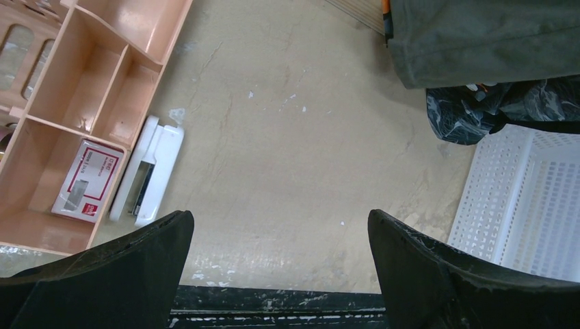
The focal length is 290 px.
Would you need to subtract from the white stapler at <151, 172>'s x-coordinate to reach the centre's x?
no
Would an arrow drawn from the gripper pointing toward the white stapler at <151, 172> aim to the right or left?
left
